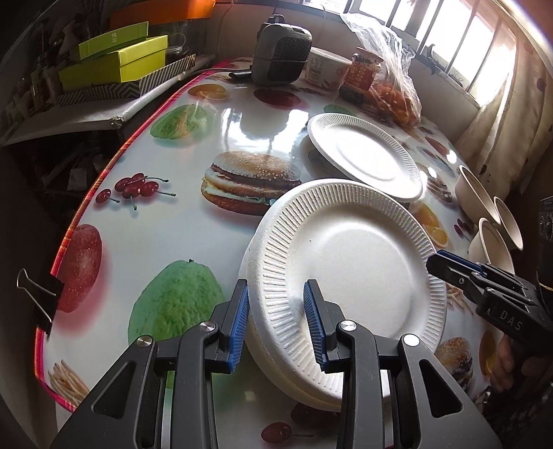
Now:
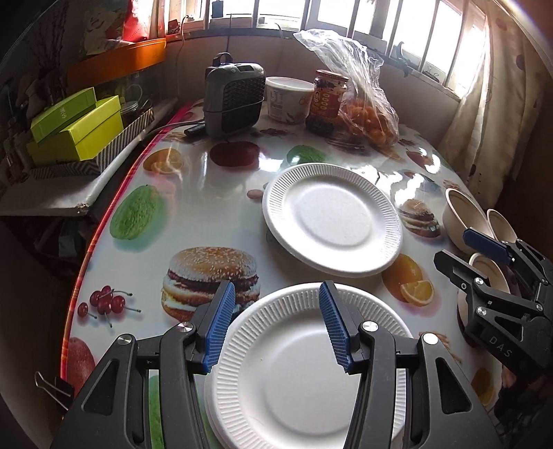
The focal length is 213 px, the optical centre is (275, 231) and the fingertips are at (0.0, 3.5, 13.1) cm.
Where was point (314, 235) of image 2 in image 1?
[350, 163]
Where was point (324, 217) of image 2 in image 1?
[358, 154]
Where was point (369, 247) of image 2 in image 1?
[396, 184]
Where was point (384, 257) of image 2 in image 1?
[410, 193]
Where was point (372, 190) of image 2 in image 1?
[398, 148]
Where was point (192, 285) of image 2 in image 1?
[236, 178]
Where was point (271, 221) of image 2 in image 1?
[316, 141]
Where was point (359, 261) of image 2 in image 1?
[388, 189]
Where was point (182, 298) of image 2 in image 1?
[224, 188]
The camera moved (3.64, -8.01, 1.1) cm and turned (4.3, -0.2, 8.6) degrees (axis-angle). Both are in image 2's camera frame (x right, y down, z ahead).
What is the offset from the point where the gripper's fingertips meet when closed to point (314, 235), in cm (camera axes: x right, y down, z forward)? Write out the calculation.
In image 1: (350, 163)
Lens distortion: too large to triangulate
Estimated depth ~ 22.7 cm
Right of the camera = (x - centre x) * depth / focal length = (314 - 275) * 22.7 / 213 = 4.2 cm
Down from the camera = (y - centre y) * depth / focal length = (235 - 231) * 22.7 / 213 = 0.4 cm
From the fingertips = (right, down, depth) - fingertips = (4.2, 0.4, 22.7) - (0.0, 3.5, 13.1) = (4.2, -3.1, 9.6) cm
Would closing now pinch that exact spot? no
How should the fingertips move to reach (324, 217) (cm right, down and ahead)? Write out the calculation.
In image 1: (358, 154)
Lens distortion: too large to triangulate
Estimated depth ~ 24.6 cm
Right of the camera ~ 5.8 cm
Down from the camera ~ -1.7 cm
From the fingertips = (right, down, depth) - fingertips = (5.8, -1.7, 24.6) - (0.0, 3.5, 13.1) = (5.8, -5.2, 11.5) cm
Would closing now pinch that exact spot? no
